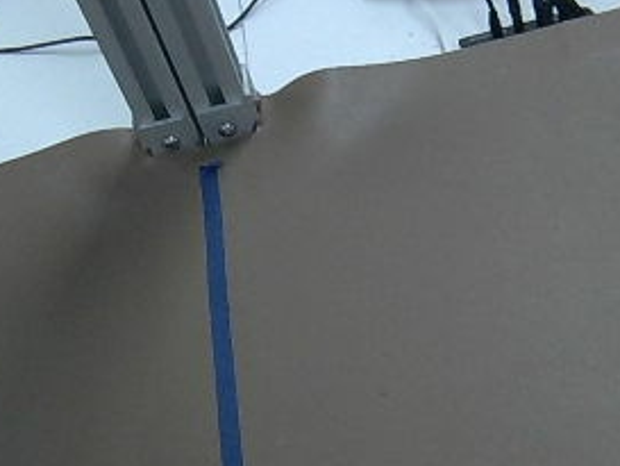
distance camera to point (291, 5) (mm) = 840
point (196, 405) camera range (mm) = 495
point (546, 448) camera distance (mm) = 441
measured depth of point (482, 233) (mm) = 522
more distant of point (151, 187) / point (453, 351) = point (151, 187)
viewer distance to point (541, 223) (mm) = 516
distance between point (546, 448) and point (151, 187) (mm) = 270
